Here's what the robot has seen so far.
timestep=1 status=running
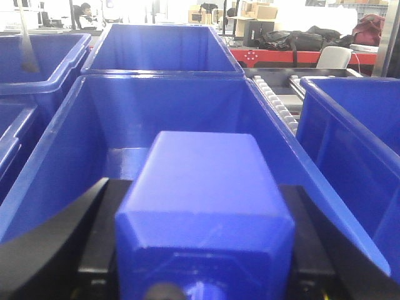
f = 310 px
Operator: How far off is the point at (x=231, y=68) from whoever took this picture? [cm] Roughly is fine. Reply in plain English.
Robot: Estimated at 70 centimeters.
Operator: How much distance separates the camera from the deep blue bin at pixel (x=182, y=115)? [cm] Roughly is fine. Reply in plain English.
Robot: The camera is 66 centimeters from the deep blue bin at pixel (x=182, y=115).
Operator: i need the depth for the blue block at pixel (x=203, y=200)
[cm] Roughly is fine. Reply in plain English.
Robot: Close to 8 centimeters.
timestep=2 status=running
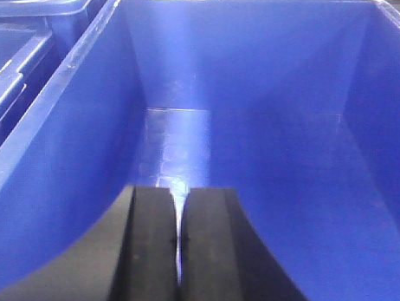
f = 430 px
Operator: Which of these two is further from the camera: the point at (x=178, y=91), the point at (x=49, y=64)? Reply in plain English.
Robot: The point at (x=178, y=91) is the farther one.
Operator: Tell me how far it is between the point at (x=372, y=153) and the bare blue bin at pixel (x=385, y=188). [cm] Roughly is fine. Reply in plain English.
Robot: approx 5 centimeters
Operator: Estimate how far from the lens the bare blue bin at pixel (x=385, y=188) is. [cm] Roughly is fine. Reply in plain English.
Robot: I'd say 48 centimeters.
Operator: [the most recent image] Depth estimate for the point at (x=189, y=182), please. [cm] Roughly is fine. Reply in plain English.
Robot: About 50 centimeters from the camera.
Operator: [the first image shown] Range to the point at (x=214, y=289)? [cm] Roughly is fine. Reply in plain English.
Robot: The depth is 7 centimeters.
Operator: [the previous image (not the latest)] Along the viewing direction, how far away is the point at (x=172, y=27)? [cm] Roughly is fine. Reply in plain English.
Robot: 99 centimeters, roughly.
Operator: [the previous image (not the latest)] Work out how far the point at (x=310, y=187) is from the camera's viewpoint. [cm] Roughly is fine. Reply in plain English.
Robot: The camera is 37 centimeters from the point at (x=310, y=187).
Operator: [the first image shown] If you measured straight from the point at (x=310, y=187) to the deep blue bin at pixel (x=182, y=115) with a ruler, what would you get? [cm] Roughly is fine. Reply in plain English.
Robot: 35 centimeters or so.
